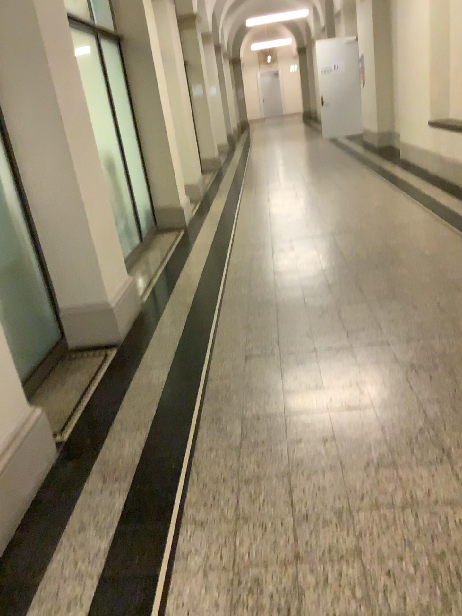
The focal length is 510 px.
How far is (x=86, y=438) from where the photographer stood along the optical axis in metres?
2.49

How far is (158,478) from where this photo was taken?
6.97 feet

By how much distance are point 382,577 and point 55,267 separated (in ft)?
8.38

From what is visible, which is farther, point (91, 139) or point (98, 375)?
point (91, 139)

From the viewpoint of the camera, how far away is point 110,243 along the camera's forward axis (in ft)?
11.6

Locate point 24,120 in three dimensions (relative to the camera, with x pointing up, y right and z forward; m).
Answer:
(1.04, -1.18, 2.93)

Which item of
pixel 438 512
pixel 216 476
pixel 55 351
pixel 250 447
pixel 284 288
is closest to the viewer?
pixel 438 512

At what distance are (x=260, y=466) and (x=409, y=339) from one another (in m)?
1.34

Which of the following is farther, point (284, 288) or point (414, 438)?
point (284, 288)

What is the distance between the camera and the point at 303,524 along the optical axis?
1781 millimetres

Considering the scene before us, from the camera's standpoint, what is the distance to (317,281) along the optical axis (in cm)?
412

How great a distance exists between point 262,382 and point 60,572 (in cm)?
135

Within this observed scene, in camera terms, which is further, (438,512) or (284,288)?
(284,288)

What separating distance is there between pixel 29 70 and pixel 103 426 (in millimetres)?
1987

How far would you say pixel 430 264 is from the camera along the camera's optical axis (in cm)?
410

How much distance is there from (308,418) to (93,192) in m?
2.03

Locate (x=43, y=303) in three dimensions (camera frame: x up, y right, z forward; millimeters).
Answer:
(-12, -1175, 3213)

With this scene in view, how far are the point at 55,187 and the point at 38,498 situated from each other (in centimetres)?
179

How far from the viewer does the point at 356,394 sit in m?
2.51

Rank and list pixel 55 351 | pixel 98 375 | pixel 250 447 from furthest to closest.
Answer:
pixel 55 351 > pixel 98 375 > pixel 250 447

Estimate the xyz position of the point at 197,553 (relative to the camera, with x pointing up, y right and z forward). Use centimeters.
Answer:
(-86, -11, 174)

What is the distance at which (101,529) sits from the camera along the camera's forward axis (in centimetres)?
191

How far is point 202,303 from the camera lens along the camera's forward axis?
13.2ft
